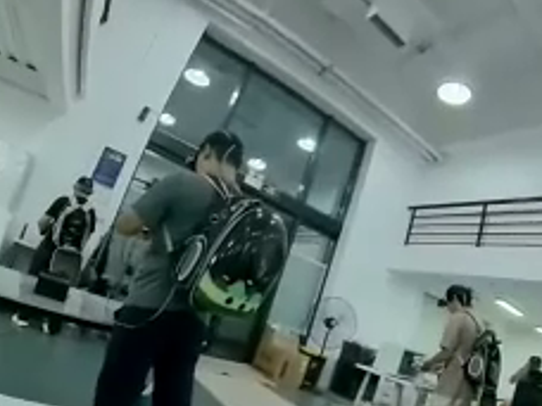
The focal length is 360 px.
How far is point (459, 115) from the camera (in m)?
6.12
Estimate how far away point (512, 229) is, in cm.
505.8
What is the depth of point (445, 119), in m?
6.37
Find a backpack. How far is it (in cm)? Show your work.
Pixel: (229, 264)
Edge pixels: (208, 311), (255, 199)
Size in pixels = √((255 - 208)² + (311 - 199)²) = 121 px
True size ≈ 42.7 cm
Depth = focal length × true size / size in pixels = 360 × 42.7 / 121 = 127.0 cm
